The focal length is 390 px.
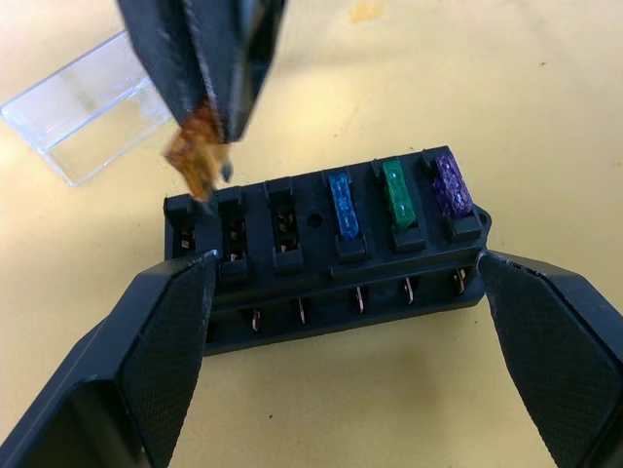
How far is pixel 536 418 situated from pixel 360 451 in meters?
0.050

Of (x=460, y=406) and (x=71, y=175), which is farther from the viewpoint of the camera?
(x=71, y=175)

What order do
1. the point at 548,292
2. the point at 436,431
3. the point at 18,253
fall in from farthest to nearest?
the point at 18,253
the point at 436,431
the point at 548,292

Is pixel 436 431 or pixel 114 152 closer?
pixel 436 431

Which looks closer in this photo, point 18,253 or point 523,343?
point 523,343

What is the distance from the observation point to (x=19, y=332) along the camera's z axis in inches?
5.18

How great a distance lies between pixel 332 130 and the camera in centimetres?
16.7

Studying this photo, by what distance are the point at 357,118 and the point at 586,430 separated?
13.7cm

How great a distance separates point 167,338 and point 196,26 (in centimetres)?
5.9

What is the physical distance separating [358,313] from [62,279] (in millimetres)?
110

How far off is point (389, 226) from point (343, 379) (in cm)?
4.9

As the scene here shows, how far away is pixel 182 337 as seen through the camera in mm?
74

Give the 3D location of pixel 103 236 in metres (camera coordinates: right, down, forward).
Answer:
(-0.082, 0.002, 0.149)

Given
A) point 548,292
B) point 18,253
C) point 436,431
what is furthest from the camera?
point 18,253

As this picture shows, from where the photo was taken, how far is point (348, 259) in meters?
0.107

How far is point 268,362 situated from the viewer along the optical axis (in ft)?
0.399

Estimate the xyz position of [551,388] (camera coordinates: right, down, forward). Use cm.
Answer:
(4.4, 2.9, 6.9)

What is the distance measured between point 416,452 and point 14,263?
0.512ft

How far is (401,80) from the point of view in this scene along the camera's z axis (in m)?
0.178

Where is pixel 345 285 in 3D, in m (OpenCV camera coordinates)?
(0.010, 0.015, 0.111)

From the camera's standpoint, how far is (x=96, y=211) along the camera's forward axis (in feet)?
0.508

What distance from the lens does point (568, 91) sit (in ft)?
0.547

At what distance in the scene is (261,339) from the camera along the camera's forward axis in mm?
121
